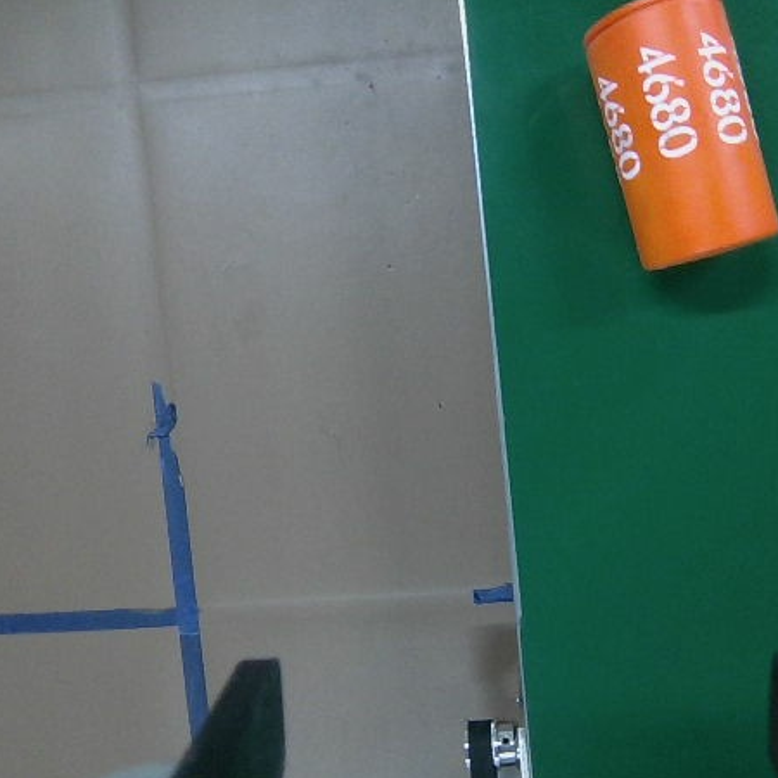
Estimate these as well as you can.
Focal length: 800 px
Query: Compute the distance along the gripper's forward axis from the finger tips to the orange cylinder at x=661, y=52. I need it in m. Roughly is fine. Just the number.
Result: 0.11
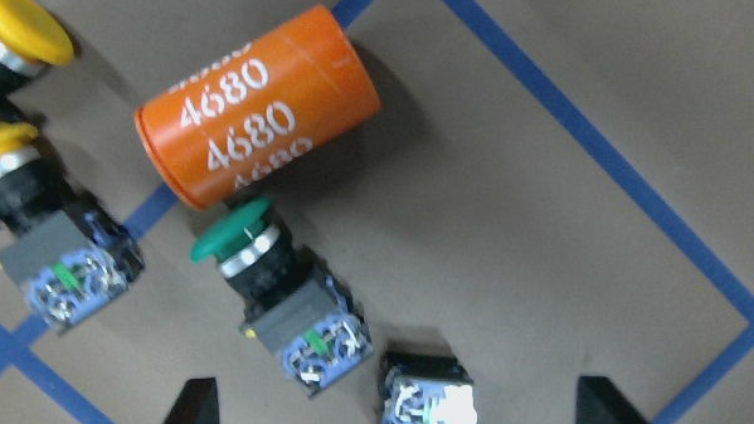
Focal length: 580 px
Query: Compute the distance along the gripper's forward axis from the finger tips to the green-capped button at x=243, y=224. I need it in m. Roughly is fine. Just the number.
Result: 0.06
